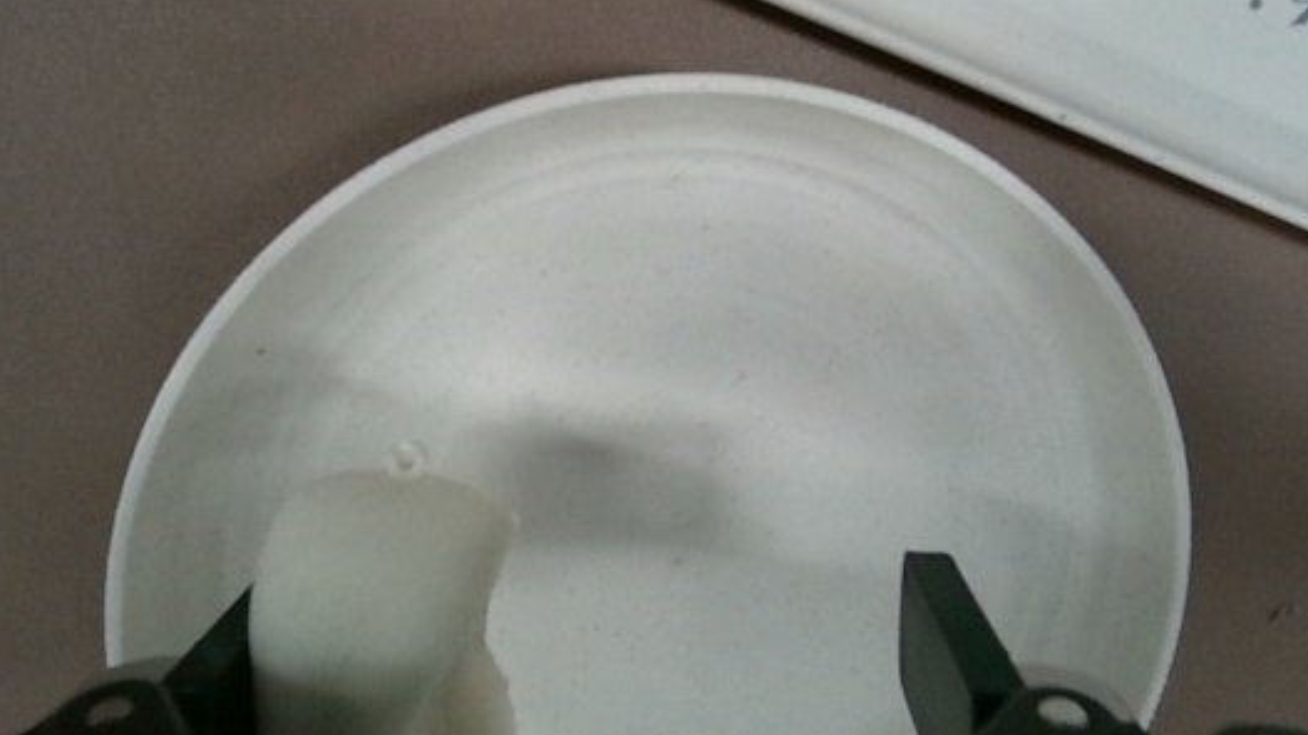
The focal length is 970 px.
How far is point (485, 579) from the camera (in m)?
0.137
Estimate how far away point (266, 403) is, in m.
0.167
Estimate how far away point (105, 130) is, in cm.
16.7
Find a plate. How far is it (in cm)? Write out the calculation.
Position in the image: (750, 333)
Opposite edges: (140, 442), (1182, 460)
Size in pixels = √((1182 − 140)² + (460 − 442)²) = 1042 px
Real size ≈ 18.8 cm
Distance = focal length × real size ÷ size in pixels = 970 × 18.8 ÷ 1042 = 17.5 cm
